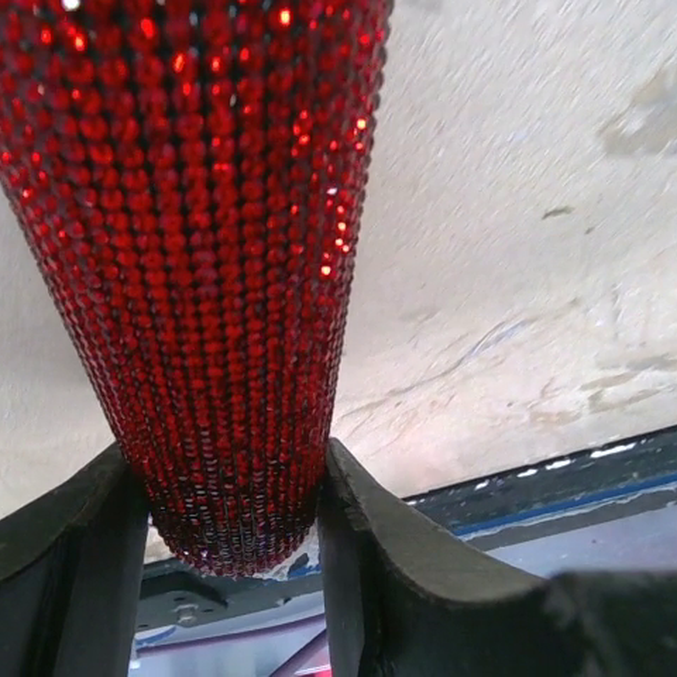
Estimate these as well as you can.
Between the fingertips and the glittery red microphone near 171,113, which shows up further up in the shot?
the glittery red microphone near 171,113

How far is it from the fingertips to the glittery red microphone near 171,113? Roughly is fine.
10cm

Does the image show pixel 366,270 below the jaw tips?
no

